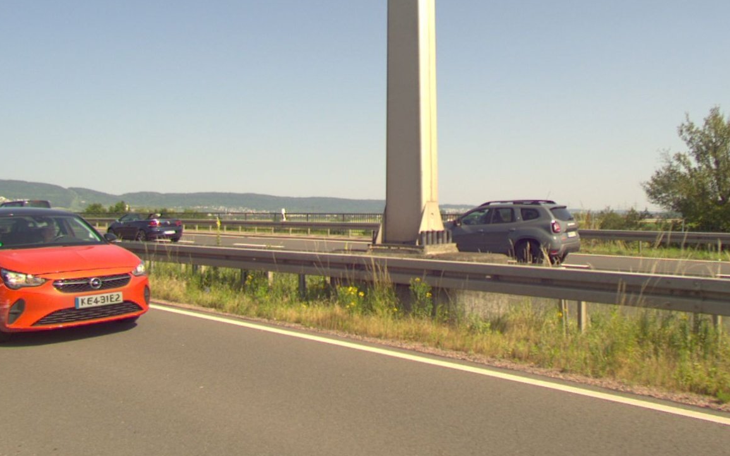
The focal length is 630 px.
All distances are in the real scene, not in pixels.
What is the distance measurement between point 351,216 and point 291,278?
1891cm

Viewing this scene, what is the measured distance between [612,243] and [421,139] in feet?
26.3

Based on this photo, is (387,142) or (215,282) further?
(215,282)

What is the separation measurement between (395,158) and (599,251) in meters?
7.94

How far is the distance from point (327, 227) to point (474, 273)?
72.1 feet

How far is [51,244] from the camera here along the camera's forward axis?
929 centimetres

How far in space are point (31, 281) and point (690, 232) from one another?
21.1 meters

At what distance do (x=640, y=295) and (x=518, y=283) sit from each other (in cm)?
127

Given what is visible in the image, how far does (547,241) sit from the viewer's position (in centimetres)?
1497

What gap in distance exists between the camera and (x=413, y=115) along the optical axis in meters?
7.88

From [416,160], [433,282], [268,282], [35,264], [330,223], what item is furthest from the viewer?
[330,223]

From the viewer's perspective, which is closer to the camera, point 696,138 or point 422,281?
point 422,281

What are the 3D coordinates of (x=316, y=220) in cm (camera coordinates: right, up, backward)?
(-240, 38, -3114)

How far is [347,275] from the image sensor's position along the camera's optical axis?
318 inches

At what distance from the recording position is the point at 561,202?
15.0m

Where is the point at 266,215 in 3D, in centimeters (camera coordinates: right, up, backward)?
(-517, 68, -3332)

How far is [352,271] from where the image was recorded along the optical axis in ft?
26.3

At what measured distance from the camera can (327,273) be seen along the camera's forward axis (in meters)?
8.41

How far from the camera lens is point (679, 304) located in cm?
548

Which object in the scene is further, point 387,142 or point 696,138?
point 696,138

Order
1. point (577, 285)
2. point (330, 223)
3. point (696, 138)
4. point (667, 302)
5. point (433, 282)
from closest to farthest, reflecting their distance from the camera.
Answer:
point (667, 302)
point (577, 285)
point (433, 282)
point (696, 138)
point (330, 223)

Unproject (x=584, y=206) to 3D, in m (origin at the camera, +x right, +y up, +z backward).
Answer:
(5.14, 0.48, -14.60)

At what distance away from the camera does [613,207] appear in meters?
14.7
